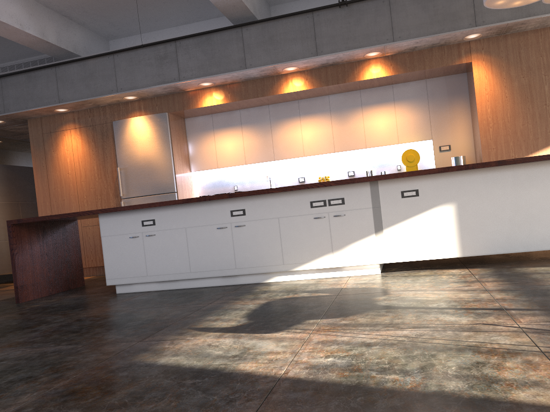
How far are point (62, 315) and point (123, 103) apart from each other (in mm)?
4268

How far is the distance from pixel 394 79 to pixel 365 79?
0.48 m

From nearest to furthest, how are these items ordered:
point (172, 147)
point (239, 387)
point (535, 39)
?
1. point (239, 387)
2. point (535, 39)
3. point (172, 147)

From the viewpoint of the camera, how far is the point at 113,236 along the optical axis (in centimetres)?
528

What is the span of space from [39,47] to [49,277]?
11.2 feet

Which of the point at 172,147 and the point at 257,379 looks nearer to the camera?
the point at 257,379

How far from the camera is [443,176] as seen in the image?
14.7 ft

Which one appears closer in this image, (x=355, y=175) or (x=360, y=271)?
(x=360, y=271)

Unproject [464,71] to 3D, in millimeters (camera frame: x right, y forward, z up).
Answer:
(2424, 6825, 2080)

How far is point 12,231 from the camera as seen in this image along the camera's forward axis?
5455mm

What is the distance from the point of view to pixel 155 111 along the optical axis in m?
7.42

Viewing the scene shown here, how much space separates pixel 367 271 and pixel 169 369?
274 cm

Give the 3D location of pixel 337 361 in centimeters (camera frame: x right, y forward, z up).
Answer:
(19, 218, -67)

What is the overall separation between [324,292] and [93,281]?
441cm

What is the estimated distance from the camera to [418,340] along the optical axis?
7.79ft

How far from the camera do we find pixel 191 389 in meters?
2.03

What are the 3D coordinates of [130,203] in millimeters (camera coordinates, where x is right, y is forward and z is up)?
(-2606, 7511, 211)

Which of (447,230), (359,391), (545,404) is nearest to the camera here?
(545,404)

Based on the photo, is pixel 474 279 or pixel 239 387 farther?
pixel 474 279

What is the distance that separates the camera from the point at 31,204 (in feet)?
30.5

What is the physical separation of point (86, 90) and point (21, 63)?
2474mm

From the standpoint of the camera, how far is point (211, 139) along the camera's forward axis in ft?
25.6

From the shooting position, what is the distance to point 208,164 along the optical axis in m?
7.83
